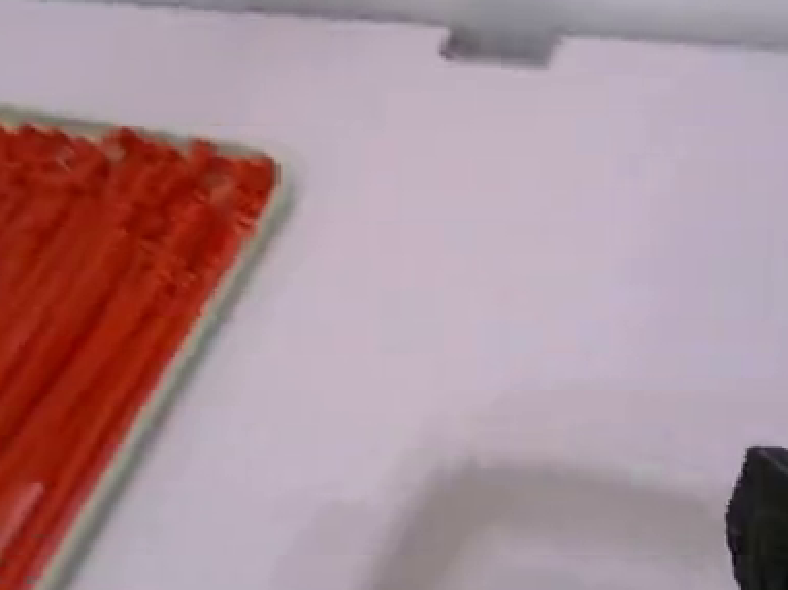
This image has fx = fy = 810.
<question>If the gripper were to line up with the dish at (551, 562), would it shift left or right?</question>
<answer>The dish at (551, 562)? right.</answer>
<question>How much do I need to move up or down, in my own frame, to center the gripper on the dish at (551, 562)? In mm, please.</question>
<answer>Target offset 162 mm down.</answer>
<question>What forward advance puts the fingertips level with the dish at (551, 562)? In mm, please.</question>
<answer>The dish at (551, 562): 127 mm.</answer>
